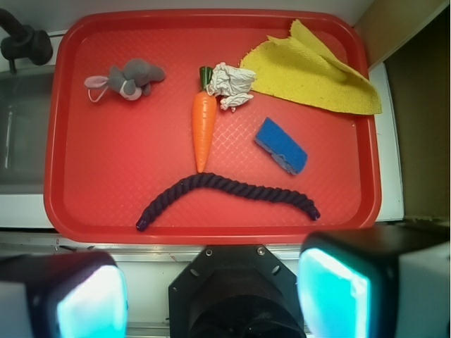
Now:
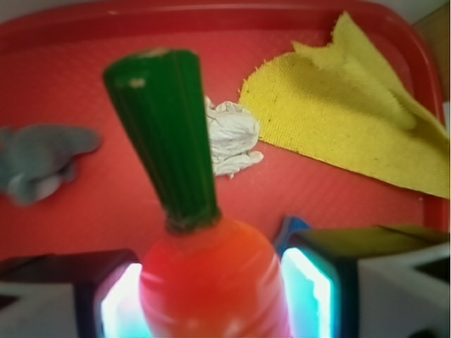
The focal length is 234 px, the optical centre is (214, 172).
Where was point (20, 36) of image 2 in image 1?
[128, 18]
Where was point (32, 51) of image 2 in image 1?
[133, 26]
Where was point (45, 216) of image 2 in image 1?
[129, 112]
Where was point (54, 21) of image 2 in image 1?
[149, 12]
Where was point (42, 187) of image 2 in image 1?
[136, 91]
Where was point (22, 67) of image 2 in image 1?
[127, 34]
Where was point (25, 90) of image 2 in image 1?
[127, 46]
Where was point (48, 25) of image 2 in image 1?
[145, 14]
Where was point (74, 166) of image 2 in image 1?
[150, 86]
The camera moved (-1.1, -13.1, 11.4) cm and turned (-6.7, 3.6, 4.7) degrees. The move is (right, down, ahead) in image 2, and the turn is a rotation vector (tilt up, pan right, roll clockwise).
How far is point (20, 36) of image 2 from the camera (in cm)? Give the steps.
Same point in image 1: (128, 18)
Lens distortion: too large to triangulate
Depth ≈ 15.0 cm
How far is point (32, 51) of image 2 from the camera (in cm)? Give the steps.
Same point in image 1: (133, 26)
Lens distortion: too large to triangulate
Depth ≈ 15.5 cm
